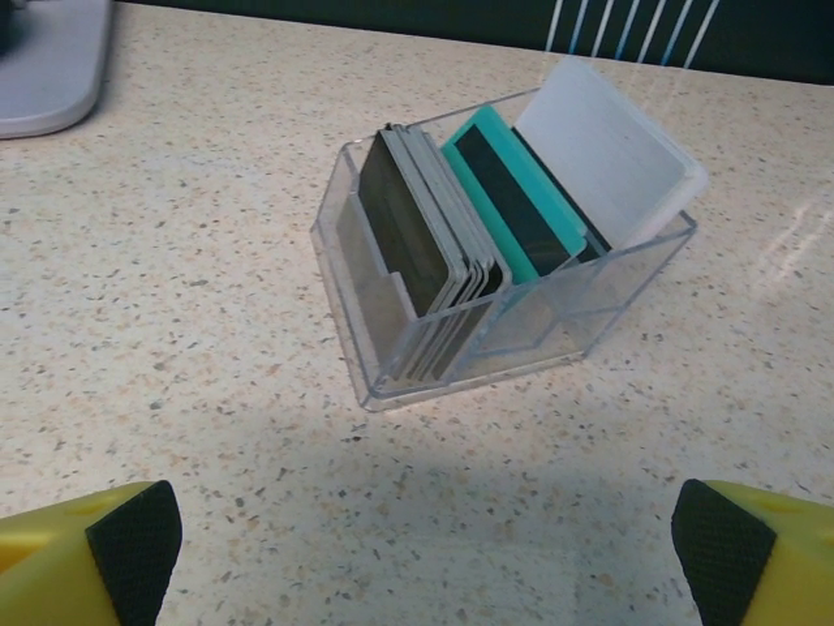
Question: Align with the credit cards @ (515, 196): left or right?
Answer: right

Question: According to the camera on the gripper, do we move up or down to point at the credit cards @ (515, 196)?
Answer: up

Question: What distance along the pointing axis separates the jaws from the credit cards @ (515, 196)? (in millimeters)
Answer: 123 mm

